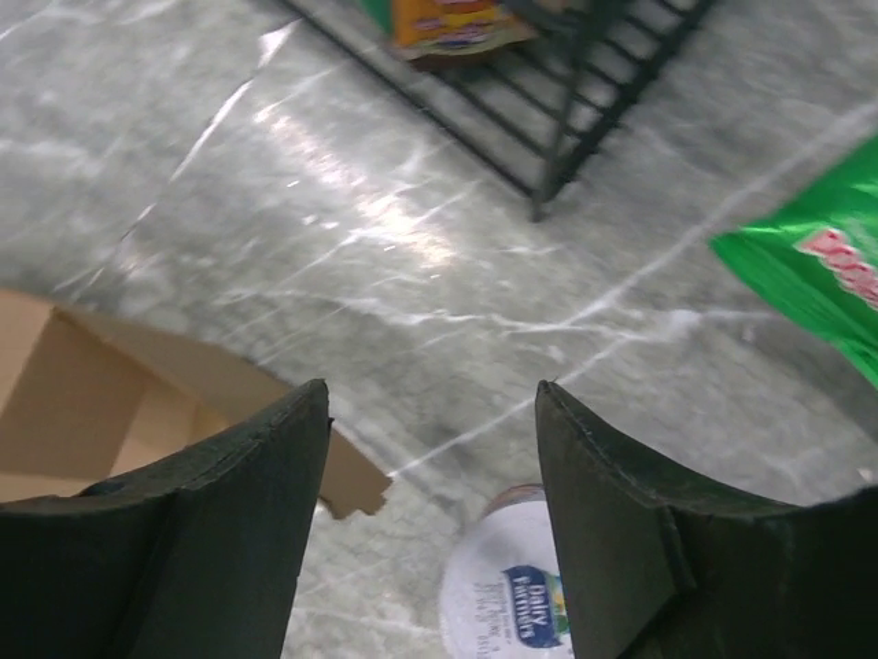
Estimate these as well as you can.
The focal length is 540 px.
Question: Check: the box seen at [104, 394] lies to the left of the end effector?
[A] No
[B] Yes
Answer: [B] Yes

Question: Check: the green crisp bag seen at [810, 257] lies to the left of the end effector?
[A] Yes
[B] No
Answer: [B] No

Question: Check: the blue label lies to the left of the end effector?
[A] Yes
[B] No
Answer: [B] No

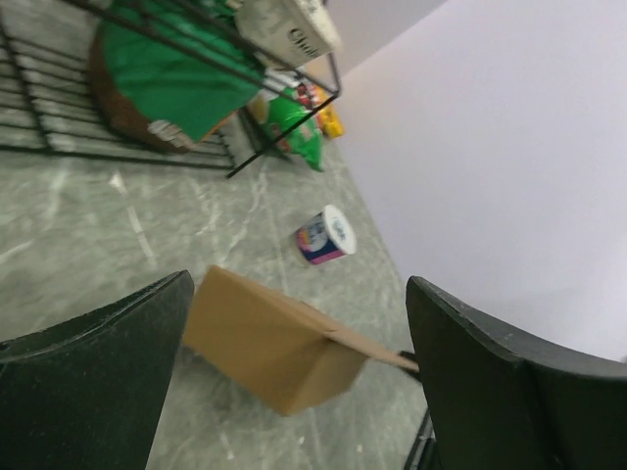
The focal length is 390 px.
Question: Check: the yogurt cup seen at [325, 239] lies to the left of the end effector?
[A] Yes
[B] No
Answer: [B] No

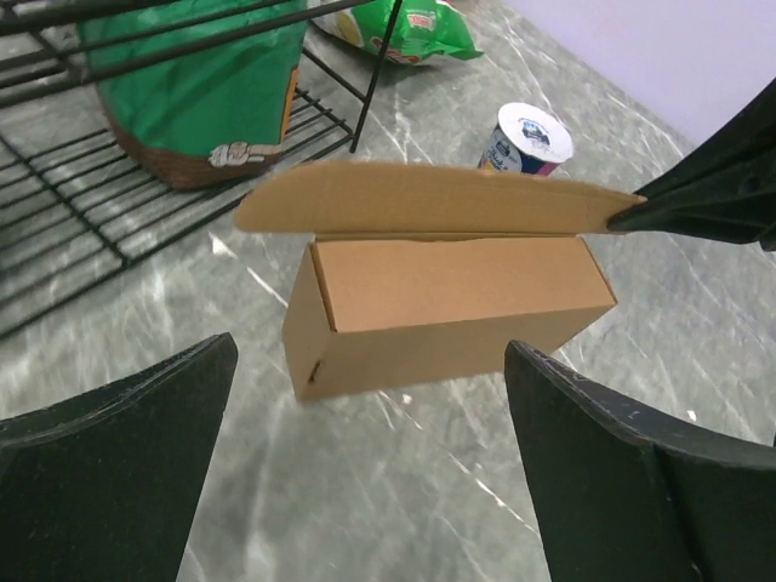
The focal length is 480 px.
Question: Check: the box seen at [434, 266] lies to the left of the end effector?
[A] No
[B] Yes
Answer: [A] No

